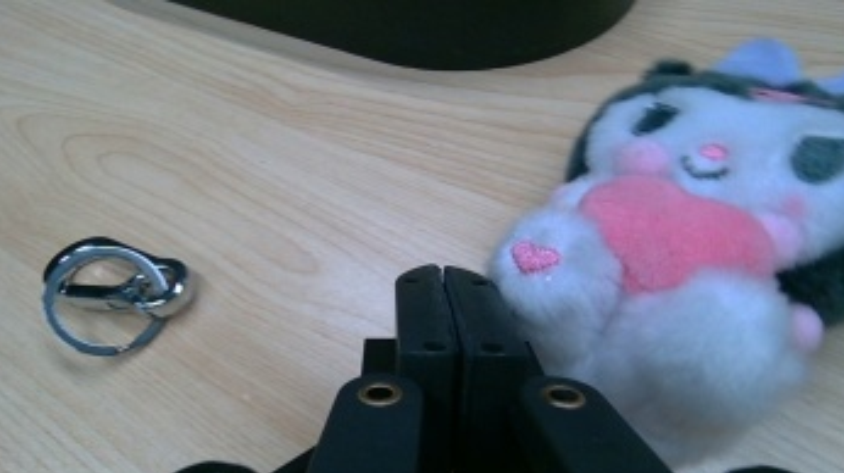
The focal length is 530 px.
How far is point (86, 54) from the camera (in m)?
0.23
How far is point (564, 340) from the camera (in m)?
0.09
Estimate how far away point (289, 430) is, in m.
0.13
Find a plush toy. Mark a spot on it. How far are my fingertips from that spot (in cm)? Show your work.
Where the fingertips would meet: at (438, 323), depth ≈ 11.2 cm
Plush toy: at (723, 230), depth ≈ 10.2 cm
Forward = object depth - fingertip depth = 10.2 - 11.2 = -1.0 cm
Right of the fingertips ≈ 5.4 cm
Down from the fingertips ≈ -1.9 cm
Straight-line distance = √(forward² + right² + down²) = √((-1.0)² + 5.4² + (-1.9)²) = 5.8 cm
